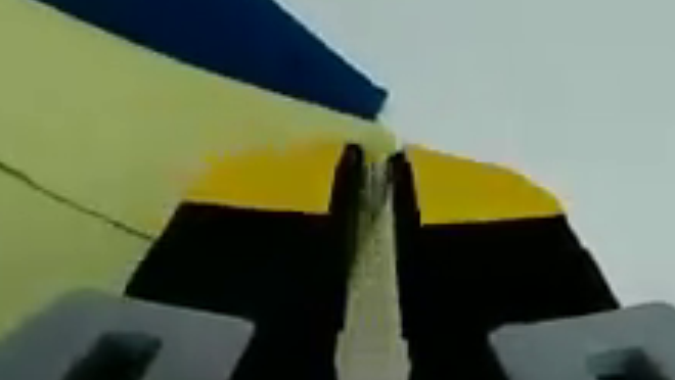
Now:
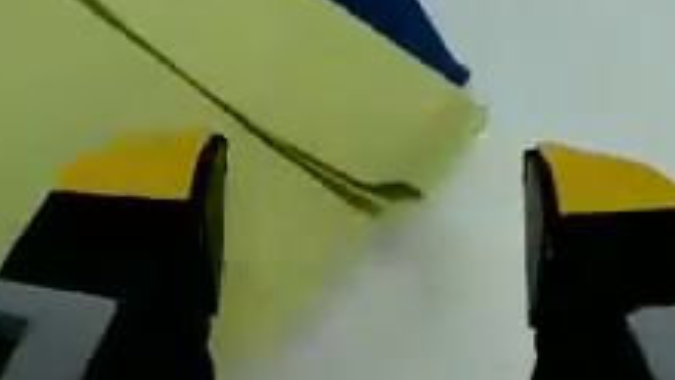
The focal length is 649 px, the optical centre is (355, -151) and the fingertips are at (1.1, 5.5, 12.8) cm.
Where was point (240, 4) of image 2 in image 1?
[110, 98]
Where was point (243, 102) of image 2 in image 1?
[122, 209]
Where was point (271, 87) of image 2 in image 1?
[147, 183]
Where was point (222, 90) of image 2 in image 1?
[99, 202]
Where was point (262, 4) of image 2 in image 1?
[120, 92]
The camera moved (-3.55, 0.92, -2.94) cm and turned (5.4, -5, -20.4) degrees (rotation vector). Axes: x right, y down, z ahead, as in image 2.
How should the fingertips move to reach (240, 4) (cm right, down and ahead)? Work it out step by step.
Same point in image 1: (110, 98)
Lens distortion: too large to triangulate
Depth by eye ≈ 16.9 cm
Right of the camera ≈ -3.1 cm
Down from the camera ≈ 4.2 cm
Offset = (right, down, depth) - fingertips = (-3.1, 4.2, 16.9) - (1.1, 5.5, 12.8) = (-4.2, -1.3, 4.1) cm
Between the fingers? no
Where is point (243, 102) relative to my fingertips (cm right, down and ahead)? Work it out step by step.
Same point in image 1: (122, 209)
Lens distortion: too large to triangulate
Depth by eye ≈ 14.9 cm
Right of the camera ≈ -2.8 cm
Down from the camera ≈ 6.2 cm
Offset = (right, down, depth) - fingertips = (-2.8, 6.2, 14.9) - (1.1, 5.5, 12.8) = (-3.9, 0.7, 2.1) cm
Between the fingers? no
